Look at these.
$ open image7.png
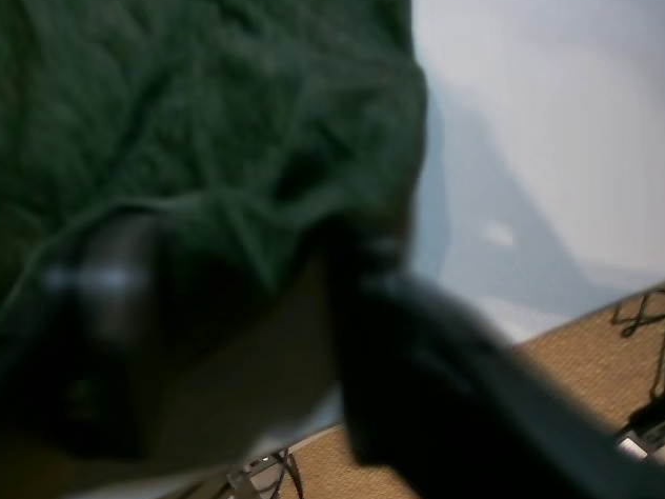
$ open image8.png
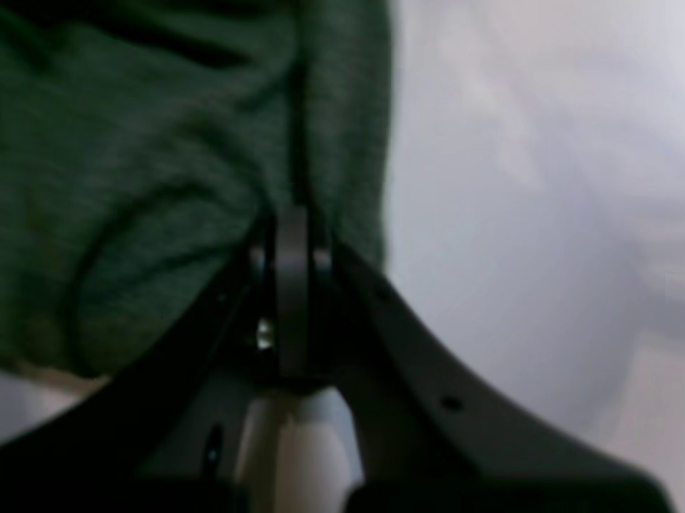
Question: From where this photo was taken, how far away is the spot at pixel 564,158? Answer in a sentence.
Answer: The camera is 11.4 centimetres from the spot at pixel 564,158.

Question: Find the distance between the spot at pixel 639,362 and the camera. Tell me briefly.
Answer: Roughly 11.4 centimetres.

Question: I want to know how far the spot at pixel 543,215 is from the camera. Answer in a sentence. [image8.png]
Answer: It's roughly 11.5 centimetres from the lens.

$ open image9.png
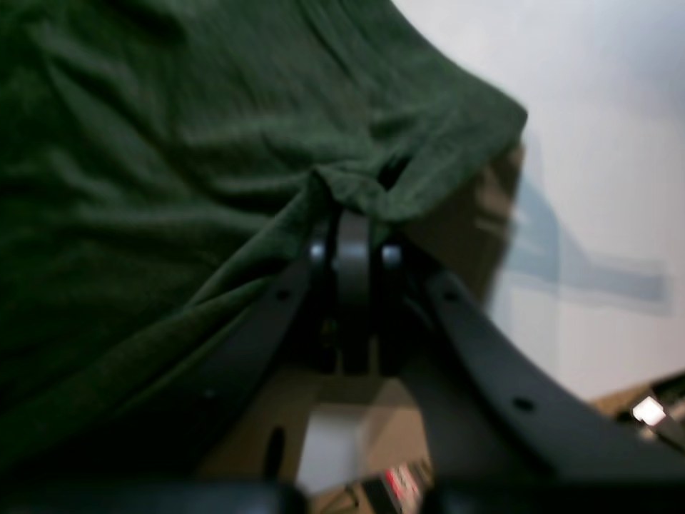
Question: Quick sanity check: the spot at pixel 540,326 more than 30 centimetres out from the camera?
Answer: Nope.

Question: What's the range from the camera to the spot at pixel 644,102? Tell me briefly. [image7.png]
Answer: 13.4 centimetres, roughly.

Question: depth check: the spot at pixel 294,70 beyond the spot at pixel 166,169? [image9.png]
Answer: Nope.

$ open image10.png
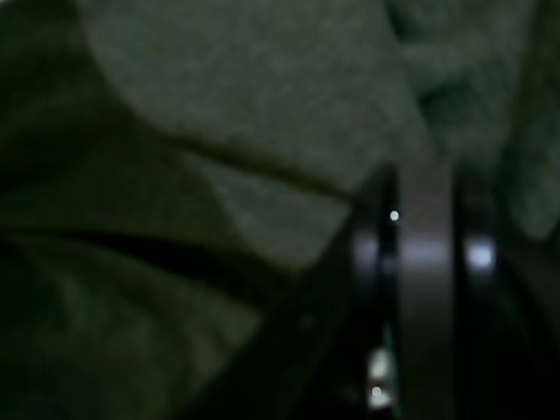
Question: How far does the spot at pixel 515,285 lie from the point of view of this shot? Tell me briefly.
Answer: About 8.2 centimetres.

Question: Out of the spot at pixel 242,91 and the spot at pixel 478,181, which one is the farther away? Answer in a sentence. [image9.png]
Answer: The more distant is the spot at pixel 242,91.

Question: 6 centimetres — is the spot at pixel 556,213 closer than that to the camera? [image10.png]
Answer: Nope.

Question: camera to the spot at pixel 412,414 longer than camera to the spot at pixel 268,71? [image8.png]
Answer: Nope.

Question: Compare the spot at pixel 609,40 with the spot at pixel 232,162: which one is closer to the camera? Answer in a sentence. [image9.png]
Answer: The spot at pixel 609,40 is closest.

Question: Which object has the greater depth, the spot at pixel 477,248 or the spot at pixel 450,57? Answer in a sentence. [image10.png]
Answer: The spot at pixel 450,57 lies farther out.

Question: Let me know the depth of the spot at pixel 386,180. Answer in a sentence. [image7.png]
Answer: The spot at pixel 386,180 sits about 12.2 centimetres away.

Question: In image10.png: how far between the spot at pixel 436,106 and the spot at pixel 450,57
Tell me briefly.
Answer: Approximately 1.0 centimetres.

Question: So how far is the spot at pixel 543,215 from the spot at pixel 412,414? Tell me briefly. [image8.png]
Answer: About 8.0 centimetres.

